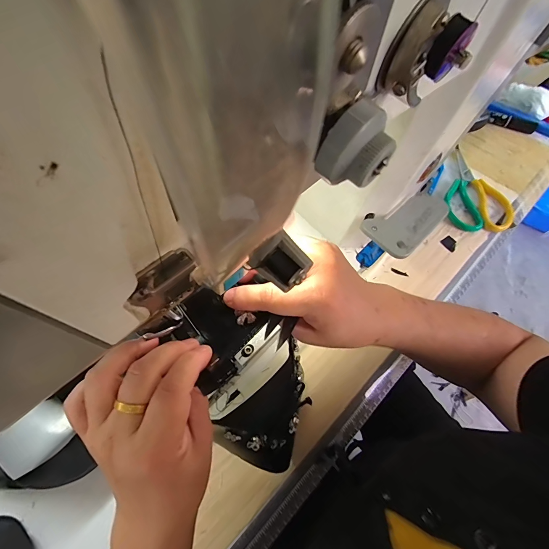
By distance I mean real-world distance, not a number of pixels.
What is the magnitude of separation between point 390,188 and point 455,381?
0.23m

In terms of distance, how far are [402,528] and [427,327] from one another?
146mm

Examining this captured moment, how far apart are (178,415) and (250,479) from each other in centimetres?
23.5

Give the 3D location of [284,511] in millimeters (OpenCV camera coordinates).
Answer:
(11, 264, 355)

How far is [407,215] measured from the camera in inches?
16.38

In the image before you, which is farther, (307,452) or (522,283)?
(522,283)

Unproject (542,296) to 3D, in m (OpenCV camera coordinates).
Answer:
(1.045, 0.088, 1.240)

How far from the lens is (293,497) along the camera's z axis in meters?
0.36

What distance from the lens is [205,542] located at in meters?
0.33

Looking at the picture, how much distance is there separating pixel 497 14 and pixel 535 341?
286mm

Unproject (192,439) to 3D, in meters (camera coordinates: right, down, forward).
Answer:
(-0.052, 0.105, 0.201)

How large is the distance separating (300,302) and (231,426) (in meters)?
0.15

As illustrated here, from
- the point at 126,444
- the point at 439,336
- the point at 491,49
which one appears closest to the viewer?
the point at 126,444

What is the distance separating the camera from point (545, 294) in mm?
1244

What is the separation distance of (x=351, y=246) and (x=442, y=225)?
0.518 ft

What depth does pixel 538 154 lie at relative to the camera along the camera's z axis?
568 millimetres

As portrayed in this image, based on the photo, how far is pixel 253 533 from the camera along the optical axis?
1.118 ft

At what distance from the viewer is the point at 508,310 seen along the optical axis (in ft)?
4.02

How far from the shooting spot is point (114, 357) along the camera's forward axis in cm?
20.0

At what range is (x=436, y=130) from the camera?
11.01 inches

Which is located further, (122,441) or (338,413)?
(338,413)

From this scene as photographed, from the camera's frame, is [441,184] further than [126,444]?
Yes

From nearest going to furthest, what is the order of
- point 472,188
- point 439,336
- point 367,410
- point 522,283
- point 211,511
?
point 439,336 < point 211,511 < point 367,410 < point 472,188 < point 522,283
